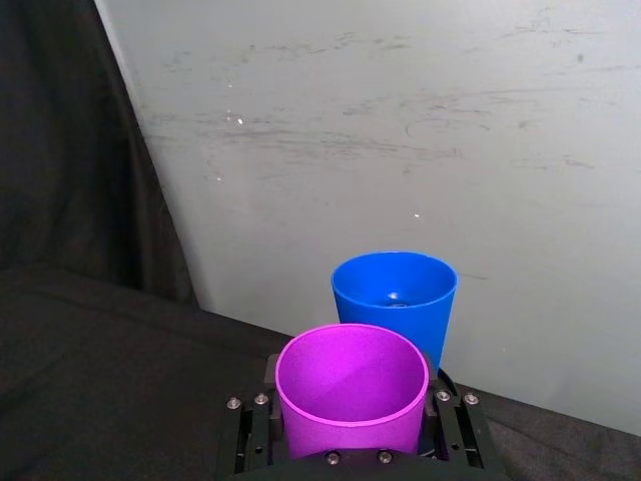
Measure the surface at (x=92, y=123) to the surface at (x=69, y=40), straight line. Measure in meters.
That's roughly 0.140 m.
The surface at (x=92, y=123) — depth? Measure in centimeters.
About 73.3 cm from the camera.
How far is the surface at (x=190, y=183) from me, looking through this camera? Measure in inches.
Around 33.2 in.
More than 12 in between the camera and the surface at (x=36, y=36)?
yes
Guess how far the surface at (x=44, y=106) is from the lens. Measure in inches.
It's 26.1 in away.
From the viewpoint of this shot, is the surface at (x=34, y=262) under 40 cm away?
no
